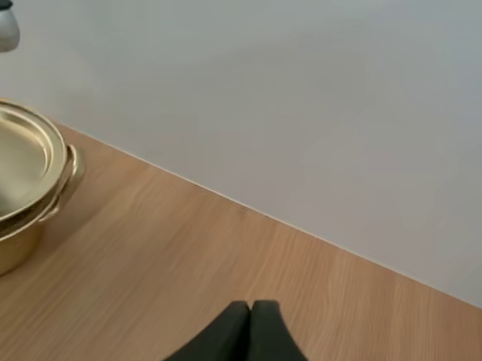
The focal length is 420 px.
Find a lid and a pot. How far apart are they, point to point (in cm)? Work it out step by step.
Lid: pixel (16, 165), depth: about 37.3 cm
Pot: pixel (10, 210), depth: about 33.8 cm
Offset across the image: about 4.5 cm
Depth offset = 37.3 - 33.8 = 3.5 cm
Distance = sqrt(offset across the image^2 + depth offset^2) = sqrt(4.5^2 + 3.5^2) = 5.7 cm
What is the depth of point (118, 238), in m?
0.440
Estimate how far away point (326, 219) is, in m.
0.513
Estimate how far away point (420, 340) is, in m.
0.466
